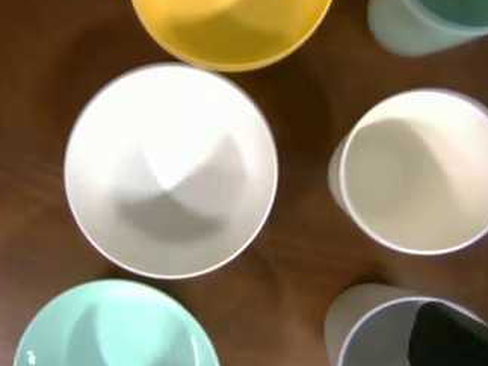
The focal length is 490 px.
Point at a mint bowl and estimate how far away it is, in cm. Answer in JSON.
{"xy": [117, 357], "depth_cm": 31.9}
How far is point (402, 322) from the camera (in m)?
0.280
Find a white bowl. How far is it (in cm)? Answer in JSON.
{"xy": [169, 170], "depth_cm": 32.0}
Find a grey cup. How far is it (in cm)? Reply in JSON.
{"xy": [396, 362], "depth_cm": 28.2}
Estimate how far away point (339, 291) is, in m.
0.308
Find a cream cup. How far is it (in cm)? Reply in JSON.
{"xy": [426, 170], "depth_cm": 28.0}
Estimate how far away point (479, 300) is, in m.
0.299
